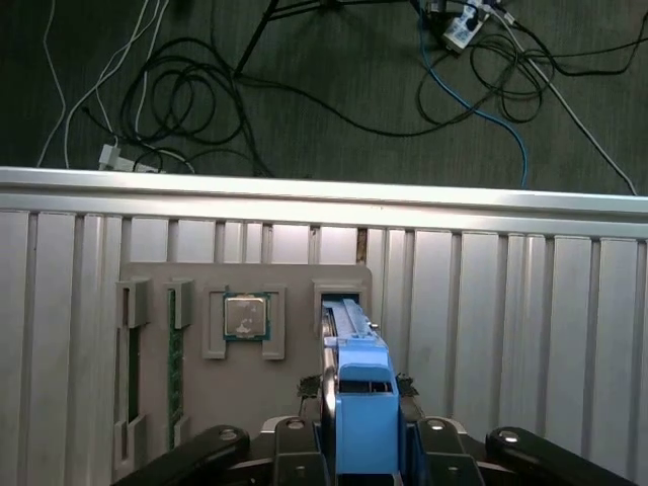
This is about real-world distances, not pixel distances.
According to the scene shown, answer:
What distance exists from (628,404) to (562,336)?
3.16 inches

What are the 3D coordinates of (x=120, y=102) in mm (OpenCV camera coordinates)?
(-607, -434, 1188)

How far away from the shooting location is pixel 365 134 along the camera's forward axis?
1.169 metres

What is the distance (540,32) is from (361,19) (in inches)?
20.73

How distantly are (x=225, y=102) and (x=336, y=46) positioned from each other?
0.367 meters

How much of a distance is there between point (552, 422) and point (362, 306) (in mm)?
192

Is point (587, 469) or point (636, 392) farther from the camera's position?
point (636, 392)

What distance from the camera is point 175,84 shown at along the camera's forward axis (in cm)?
118.1

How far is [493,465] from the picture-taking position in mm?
105

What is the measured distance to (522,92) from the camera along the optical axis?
1.169 metres

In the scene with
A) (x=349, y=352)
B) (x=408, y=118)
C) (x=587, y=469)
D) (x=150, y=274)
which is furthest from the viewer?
(x=408, y=118)

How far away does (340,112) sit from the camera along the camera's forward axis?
1169 mm

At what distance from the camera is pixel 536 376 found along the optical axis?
0.337 m

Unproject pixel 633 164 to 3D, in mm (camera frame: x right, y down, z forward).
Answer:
(917, -247, 1172)

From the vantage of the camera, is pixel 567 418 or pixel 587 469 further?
pixel 567 418

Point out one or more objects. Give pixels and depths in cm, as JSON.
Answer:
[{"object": "disk", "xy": [359, 404], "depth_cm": 13.1}, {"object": "grey holder plate", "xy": [294, 279], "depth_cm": 32.9}, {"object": "processor chip", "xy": [245, 316], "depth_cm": 31.6}]

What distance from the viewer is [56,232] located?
0.335 meters

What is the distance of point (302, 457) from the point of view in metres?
0.096
